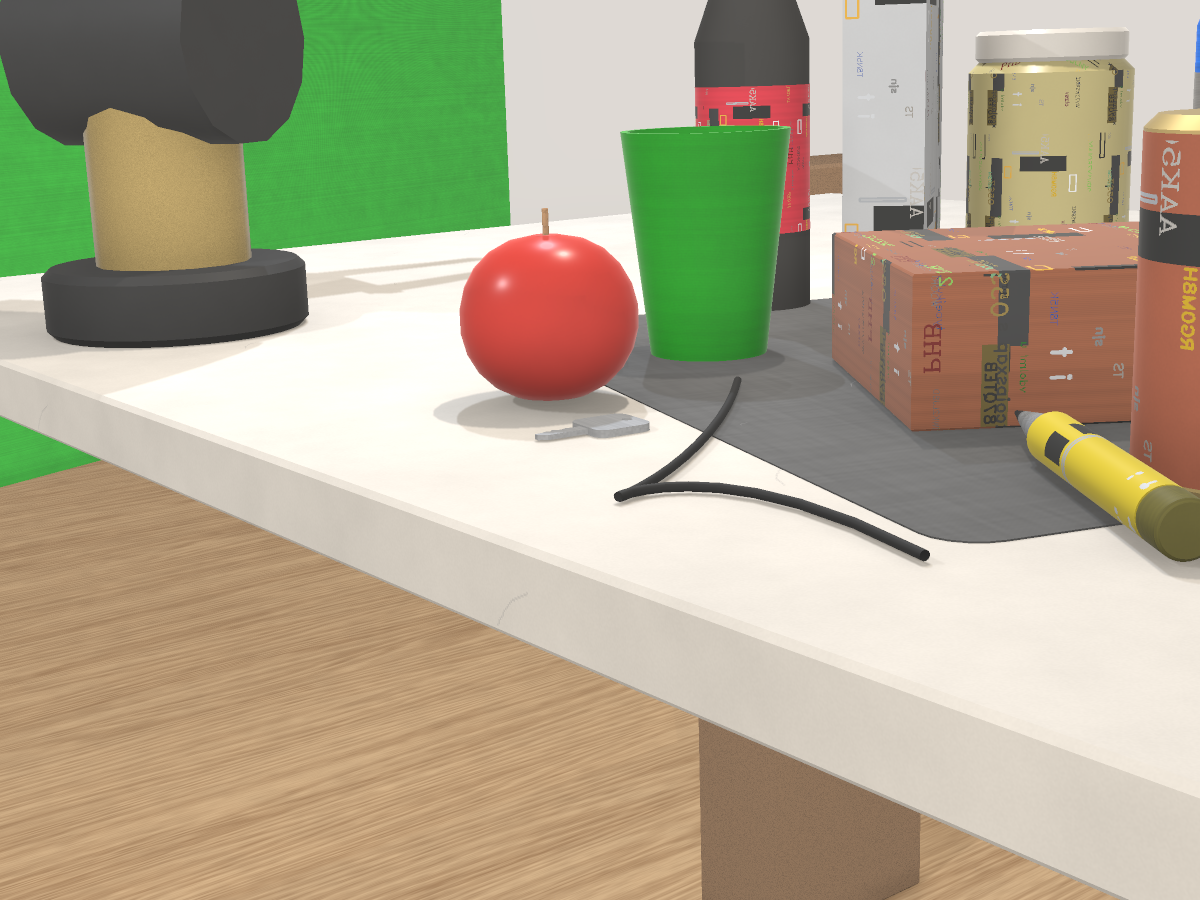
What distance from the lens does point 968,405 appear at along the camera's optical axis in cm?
58.3

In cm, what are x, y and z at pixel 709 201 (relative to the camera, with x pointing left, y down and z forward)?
(-4.6, -10.6, 70.8)

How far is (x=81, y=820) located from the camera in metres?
2.473

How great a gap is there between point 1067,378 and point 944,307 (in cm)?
5.1

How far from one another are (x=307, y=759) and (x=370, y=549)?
7.280 feet

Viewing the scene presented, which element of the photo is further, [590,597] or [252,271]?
[252,271]

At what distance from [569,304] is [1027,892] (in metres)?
1.769

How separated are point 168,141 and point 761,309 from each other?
0.311m

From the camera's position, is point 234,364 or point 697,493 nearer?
point 697,493

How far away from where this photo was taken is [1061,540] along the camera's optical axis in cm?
45.2

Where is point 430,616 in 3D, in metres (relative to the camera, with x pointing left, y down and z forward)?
(0.339, 0.333, 3.342)

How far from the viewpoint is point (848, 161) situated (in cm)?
76.0

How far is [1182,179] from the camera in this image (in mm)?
466

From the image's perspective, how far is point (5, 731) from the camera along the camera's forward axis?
2.821 meters

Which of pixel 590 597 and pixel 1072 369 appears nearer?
pixel 590 597

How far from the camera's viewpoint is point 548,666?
304.4cm

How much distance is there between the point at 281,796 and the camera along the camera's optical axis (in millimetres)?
2533

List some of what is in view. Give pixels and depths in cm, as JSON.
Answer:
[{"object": "cup", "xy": [707, 235], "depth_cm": 71.3}]
